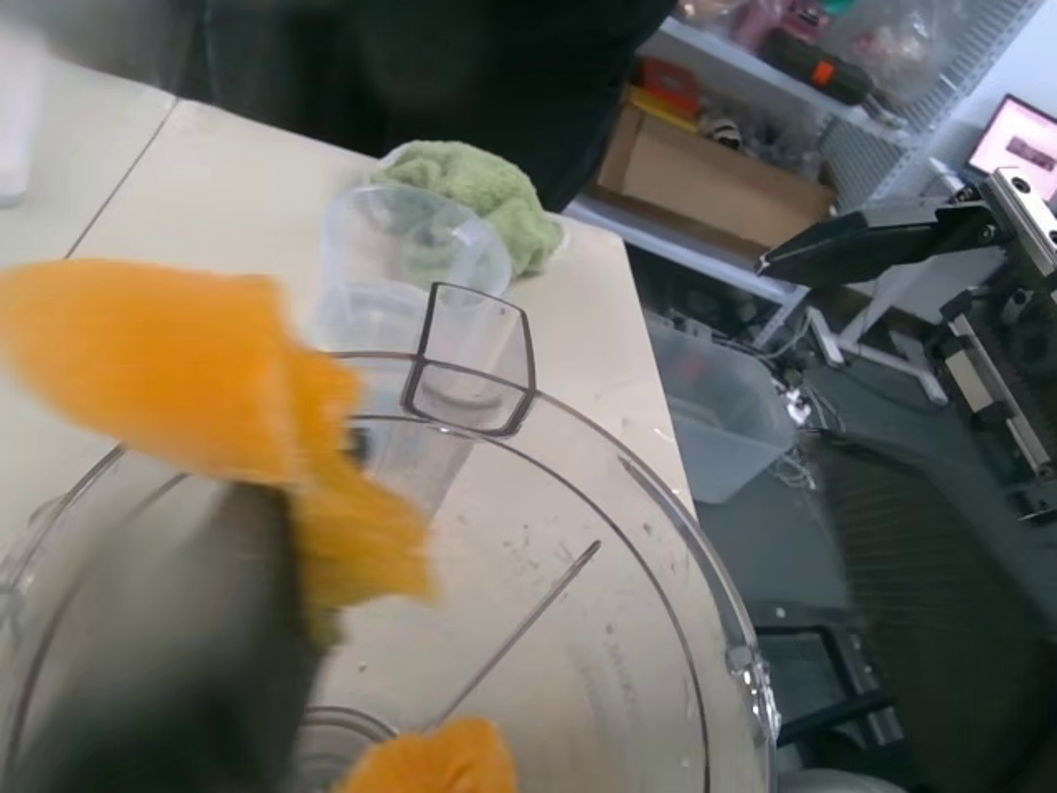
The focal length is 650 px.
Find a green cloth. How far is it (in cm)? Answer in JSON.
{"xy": [459, 172], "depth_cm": 47.6}
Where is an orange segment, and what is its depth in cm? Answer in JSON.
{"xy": [464, 759], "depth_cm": 19.2}
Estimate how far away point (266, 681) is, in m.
0.067
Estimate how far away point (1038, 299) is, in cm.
17.0
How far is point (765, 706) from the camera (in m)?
0.129
